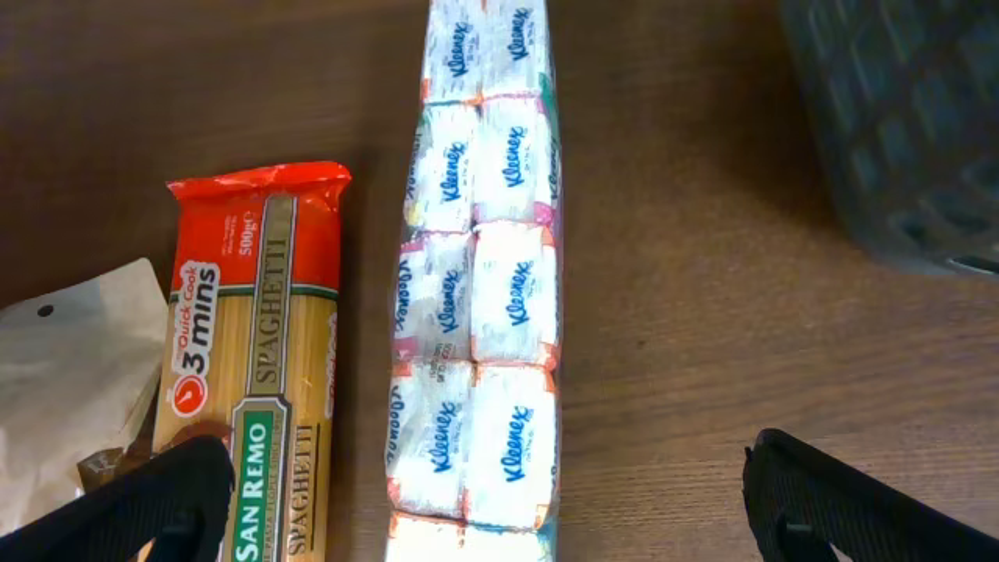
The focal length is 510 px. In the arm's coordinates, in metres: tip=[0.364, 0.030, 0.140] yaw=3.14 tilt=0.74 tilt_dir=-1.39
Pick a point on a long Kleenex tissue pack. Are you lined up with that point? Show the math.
Long Kleenex tissue pack: at (476, 333)
Spot straight below the gripper: (534, 445)
Gap right in the picture: about -0.022 m
Gap up in the picture: about 0.038 m
Picture right, in the arm's axes = (cos(yaw), sin(yaw)) = (cos(3.14), sin(3.14)) = (-1.000, 0.002)
Picture up, in the arm's axes = (-sin(yaw), cos(yaw)) = (-0.002, -1.000)
Move = gap right * picture right + gap up * picture up = -0.022 * (-1.000, 0.002) + 0.038 * (-0.002, -1.000) = (0.022, -0.038) m
Goal = tip + move = (0.364, 0.030) + (0.022, -0.038) = (0.386, -0.008) m
Distance to move = sqrt(0.022^2 + (-0.038)^2) = 0.044 m
Lined up (within 0.02 m)? 0.044 >= 0.02, so no
